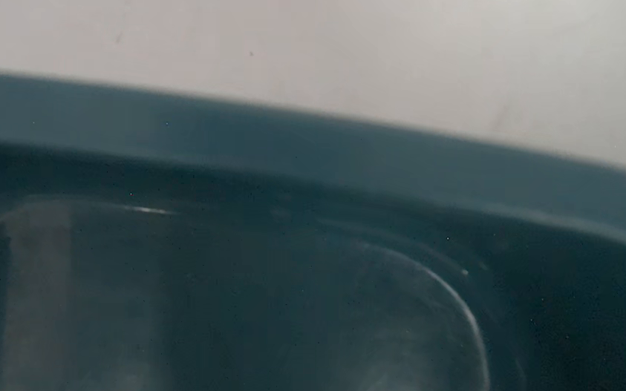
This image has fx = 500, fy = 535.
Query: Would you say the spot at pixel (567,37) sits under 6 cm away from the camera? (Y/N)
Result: N
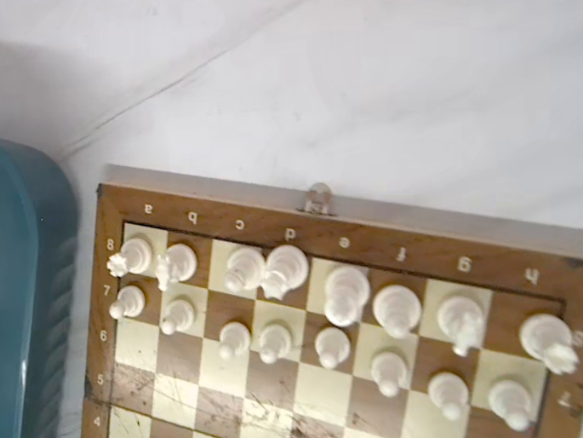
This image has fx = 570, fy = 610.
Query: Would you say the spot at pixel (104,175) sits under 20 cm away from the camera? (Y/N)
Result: N
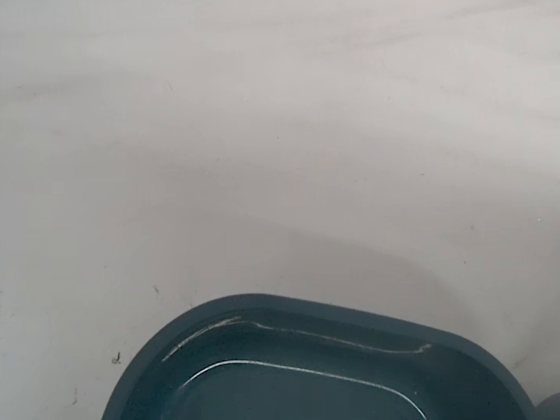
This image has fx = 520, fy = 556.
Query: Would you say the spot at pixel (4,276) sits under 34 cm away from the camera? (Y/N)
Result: Y
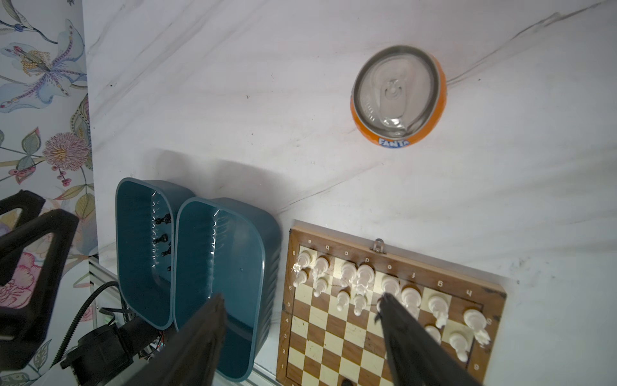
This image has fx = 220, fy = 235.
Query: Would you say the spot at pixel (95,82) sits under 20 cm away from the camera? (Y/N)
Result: N
